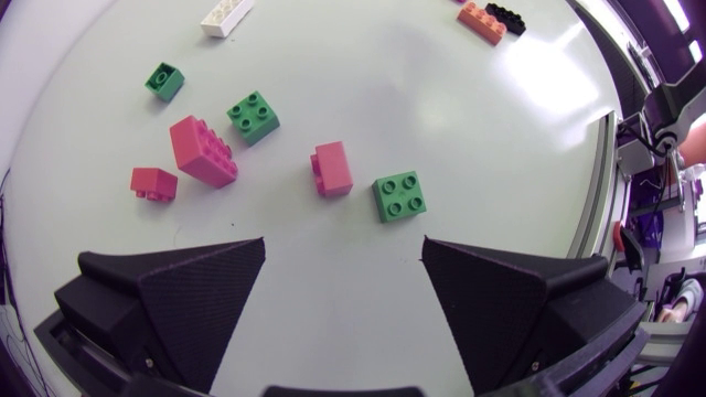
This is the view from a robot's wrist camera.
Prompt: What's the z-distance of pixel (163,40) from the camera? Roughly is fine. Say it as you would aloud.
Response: Twenty-two centimetres

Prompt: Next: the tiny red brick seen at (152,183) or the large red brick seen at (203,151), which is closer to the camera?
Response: The large red brick

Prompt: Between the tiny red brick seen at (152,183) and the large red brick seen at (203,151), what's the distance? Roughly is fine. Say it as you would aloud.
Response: Seven centimetres

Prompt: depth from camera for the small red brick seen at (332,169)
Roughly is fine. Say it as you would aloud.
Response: Sixteen centimetres

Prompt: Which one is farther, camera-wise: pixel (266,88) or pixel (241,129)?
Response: Pixel (266,88)

